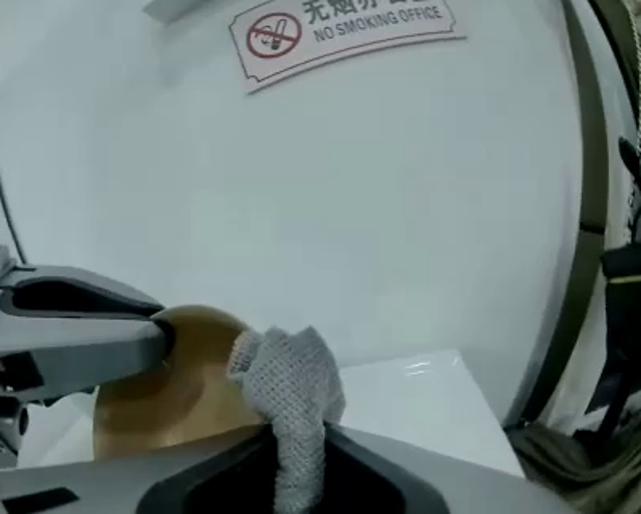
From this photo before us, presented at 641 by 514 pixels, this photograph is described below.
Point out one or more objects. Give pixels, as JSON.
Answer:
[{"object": "no-smoking sign", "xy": [346, 21]}]

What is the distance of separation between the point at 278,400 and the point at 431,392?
22.8 cm

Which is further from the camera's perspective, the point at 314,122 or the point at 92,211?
the point at 92,211

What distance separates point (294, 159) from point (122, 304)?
0.223 m

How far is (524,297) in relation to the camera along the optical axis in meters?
0.260

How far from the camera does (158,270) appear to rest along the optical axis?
32.4 cm

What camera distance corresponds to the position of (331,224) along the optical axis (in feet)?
0.910

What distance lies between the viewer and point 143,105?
26.9 cm

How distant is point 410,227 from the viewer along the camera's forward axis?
26.6 cm

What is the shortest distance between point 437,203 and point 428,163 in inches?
1.73

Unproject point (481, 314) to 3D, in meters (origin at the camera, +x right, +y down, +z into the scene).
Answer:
(0.205, 0.066, 0.273)

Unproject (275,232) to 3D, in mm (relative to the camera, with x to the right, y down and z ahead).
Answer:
(-53, -30, 288)

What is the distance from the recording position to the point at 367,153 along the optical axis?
0.256 meters

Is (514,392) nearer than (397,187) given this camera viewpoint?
No

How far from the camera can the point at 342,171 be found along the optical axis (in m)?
0.263

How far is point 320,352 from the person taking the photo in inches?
3.99

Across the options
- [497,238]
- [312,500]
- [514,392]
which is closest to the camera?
[312,500]

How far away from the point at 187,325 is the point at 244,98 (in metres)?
0.264
